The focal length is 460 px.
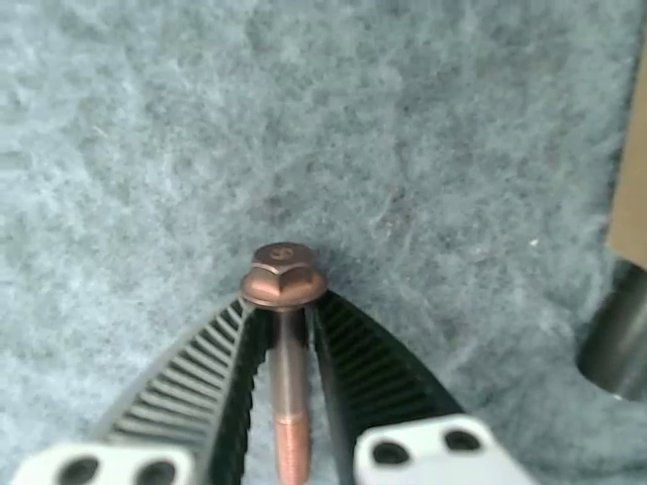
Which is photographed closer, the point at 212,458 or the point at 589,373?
the point at 212,458

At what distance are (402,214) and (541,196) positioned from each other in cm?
3.4

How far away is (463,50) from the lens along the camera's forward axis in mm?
103

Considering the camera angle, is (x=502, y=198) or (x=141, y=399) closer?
(x=141, y=399)

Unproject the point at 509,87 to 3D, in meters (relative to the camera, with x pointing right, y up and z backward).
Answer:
(0.043, 0.036, -0.106)

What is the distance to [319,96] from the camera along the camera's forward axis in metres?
0.106

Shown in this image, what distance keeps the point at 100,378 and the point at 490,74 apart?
0.418ft

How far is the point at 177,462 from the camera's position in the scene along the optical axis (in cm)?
6.8

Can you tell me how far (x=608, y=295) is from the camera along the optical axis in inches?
4.75

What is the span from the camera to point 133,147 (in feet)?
0.356

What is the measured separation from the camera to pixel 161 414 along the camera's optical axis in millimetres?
82

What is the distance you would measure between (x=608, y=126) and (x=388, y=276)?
0.063 meters

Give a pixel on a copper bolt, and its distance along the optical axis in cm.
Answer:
(284, 275), 10.4 cm

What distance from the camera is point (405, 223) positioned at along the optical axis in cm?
11.5

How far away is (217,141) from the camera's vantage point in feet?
0.356

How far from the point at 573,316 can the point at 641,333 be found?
1.6 cm

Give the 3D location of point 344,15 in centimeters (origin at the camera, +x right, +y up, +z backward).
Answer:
(0.5, 5.0, -10.1)
